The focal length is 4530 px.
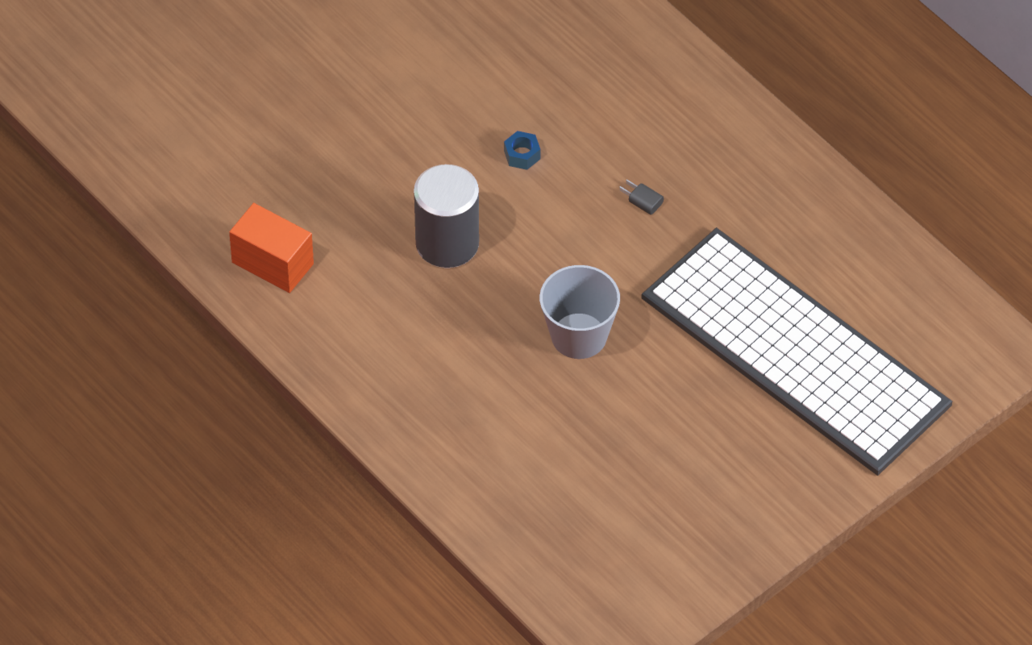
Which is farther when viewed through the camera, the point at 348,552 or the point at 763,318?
the point at 348,552

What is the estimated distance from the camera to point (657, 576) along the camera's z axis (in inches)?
197.68

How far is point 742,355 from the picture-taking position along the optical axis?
517.1cm

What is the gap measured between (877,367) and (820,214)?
235 millimetres

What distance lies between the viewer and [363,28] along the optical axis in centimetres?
546.5

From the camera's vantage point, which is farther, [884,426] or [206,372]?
[206,372]

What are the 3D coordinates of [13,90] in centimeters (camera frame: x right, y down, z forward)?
(-60.0, -27.7, 541.1)

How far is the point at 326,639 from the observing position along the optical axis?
5.915 meters

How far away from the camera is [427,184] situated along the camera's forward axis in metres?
5.194

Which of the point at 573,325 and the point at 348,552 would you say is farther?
the point at 348,552

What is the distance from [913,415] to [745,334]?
218 mm

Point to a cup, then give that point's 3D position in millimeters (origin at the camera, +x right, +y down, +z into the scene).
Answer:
(579, 310), at (73, -14, 5216)

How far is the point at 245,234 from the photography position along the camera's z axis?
5.212 metres

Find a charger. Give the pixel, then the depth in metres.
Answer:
(643, 197), 5.300 metres

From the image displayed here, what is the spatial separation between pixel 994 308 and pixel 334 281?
30.04 inches

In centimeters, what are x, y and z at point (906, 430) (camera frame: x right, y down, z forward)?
(44.1, 12.1, 511.2)

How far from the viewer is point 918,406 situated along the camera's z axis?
5.131m

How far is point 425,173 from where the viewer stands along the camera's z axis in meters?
5.203

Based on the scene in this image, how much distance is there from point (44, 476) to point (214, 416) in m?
0.243
